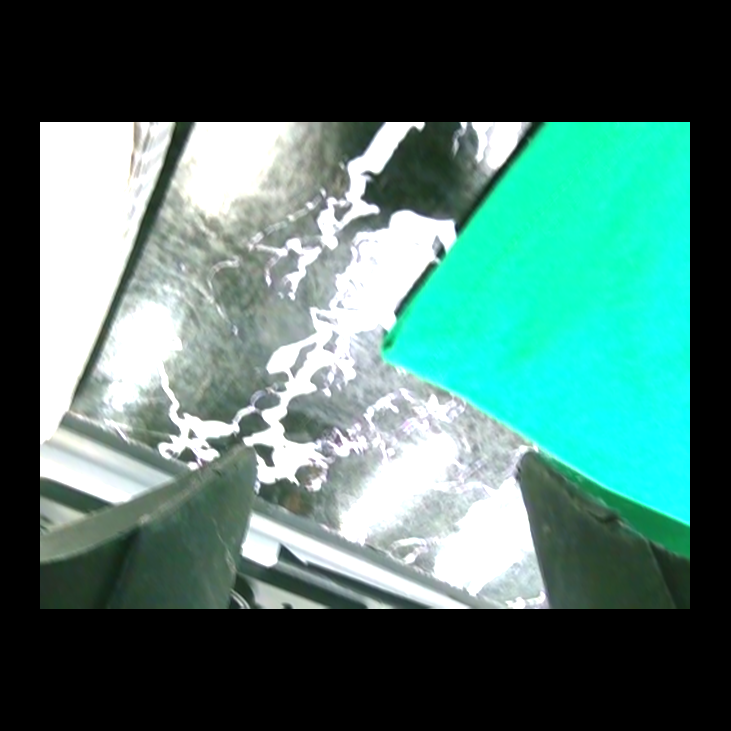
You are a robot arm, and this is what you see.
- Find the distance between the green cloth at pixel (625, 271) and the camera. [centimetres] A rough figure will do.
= 15
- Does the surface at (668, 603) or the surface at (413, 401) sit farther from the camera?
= surface at (413, 401)
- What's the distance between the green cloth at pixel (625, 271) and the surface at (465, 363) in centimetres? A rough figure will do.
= 6
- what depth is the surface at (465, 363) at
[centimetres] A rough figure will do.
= 17
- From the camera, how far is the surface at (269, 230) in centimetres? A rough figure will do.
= 16
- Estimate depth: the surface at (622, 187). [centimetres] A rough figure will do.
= 13
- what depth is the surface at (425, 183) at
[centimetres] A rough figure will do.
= 14
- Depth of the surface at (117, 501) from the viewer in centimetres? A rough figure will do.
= 25
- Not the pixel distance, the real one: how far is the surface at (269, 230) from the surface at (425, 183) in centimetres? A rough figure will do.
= 5
